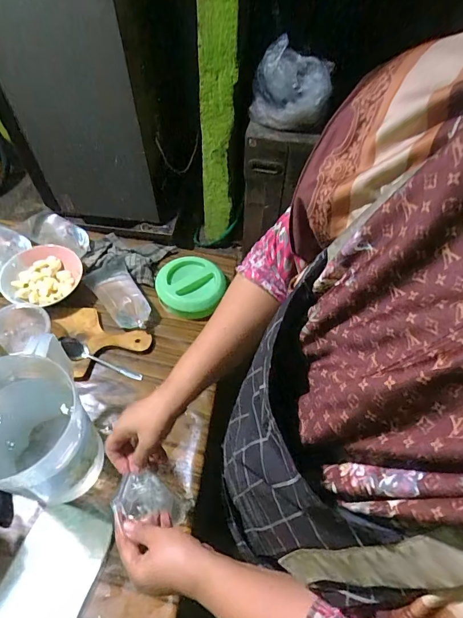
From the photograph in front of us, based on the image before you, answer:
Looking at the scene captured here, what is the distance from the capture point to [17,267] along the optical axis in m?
0.829

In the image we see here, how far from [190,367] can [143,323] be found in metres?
0.352

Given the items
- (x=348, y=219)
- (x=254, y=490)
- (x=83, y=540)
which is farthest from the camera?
(x=83, y=540)

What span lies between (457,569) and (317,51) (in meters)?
1.263

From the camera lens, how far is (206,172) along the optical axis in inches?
54.09

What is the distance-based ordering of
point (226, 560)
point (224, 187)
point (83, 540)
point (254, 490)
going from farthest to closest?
point (224, 187) → point (83, 540) → point (226, 560) → point (254, 490)

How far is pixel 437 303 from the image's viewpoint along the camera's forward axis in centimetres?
18.9

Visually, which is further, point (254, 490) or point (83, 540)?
point (83, 540)

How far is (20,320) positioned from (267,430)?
2.070ft

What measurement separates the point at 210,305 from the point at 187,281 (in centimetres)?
7.2

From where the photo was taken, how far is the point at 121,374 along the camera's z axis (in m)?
0.752

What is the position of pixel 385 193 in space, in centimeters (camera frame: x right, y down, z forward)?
(9.7, -7.2, 24.2)

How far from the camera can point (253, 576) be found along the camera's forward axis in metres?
0.374

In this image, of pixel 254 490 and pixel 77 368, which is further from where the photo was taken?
pixel 77 368

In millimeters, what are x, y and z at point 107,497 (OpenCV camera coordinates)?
(-205, 310, 638)

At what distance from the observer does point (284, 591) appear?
0.360 metres

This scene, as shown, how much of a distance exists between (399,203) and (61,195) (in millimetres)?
1541

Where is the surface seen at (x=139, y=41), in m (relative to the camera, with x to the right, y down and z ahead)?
(-0.210, -0.613, 0.887)

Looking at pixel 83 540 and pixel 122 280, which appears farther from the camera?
pixel 122 280

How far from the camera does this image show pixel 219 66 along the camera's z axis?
105.2 centimetres

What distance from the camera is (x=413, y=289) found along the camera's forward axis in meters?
0.212

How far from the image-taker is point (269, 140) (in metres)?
1.161

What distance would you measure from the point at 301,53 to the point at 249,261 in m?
0.893
